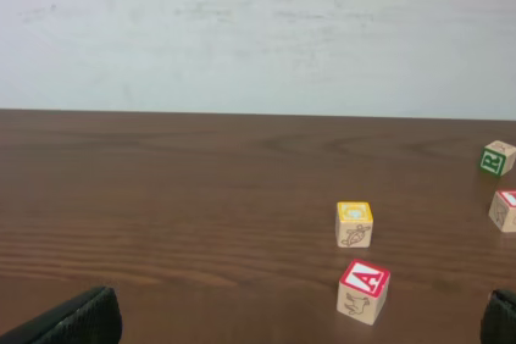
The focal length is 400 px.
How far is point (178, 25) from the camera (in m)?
0.575
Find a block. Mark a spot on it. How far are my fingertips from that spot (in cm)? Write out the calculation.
Where the fingertips would meet: at (294, 309), depth ≈ 9.5 cm
Block: at (364, 283), depth ≈ 28.6 cm
Forward = object depth - fingertip depth = 28.6 - 9.5 = 19.1 cm
Right of the fingertips ≈ 4.8 cm
Down from the fingertips ≈ 4.9 cm
Straight-line distance = √(forward² + right² + down²) = √(19.1² + 4.8² + 4.9²) = 20.3 cm
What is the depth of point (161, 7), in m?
0.565
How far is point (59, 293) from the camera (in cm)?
31.2
